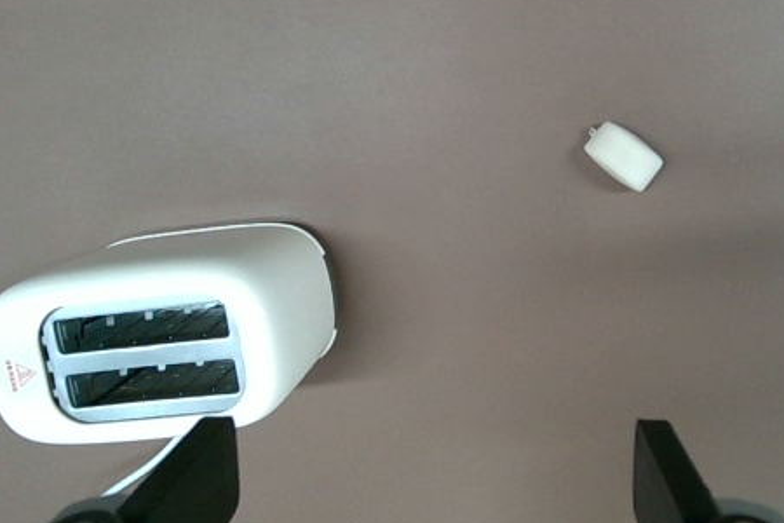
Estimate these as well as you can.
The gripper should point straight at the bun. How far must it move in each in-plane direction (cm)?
13.1 centimetres to the right and 6.7 centimetres up.
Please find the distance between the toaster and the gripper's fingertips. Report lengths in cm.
37.8 centimetres.
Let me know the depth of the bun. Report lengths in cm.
56.0 centimetres.
